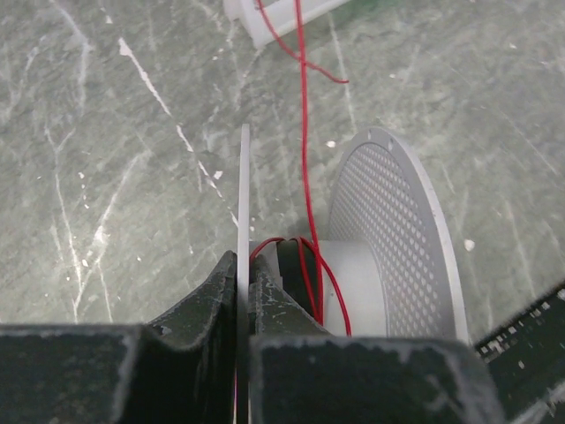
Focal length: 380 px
The camera depth at the surface at (395, 191) is 0.16 m.
The surface at (503, 159) is at a depth of 0.38 m.
With the surface at (341, 298) set to zero depth, the surface at (64, 170) sits at 0.18 m.
The surface at (395, 191) lies at a distance from the surface at (64, 170) of about 0.32 m.
The surface at (562, 23) and the surface at (163, 109) sit about 0.43 m from each other.
The surface at (163, 109) is at a depth of 0.37 m.
